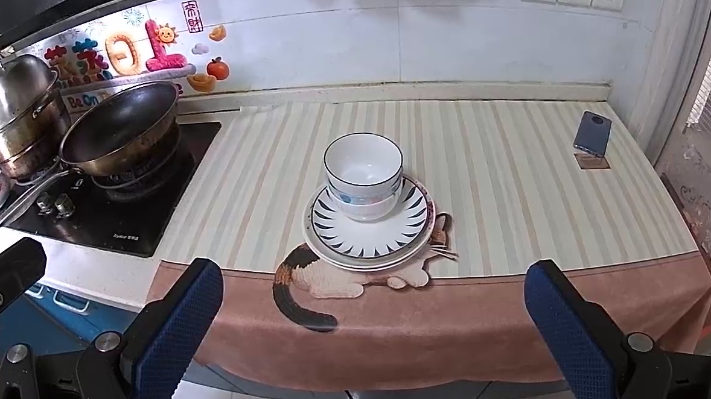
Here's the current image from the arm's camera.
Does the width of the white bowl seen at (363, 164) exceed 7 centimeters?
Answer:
Yes.
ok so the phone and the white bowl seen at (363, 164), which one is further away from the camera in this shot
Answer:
The phone.
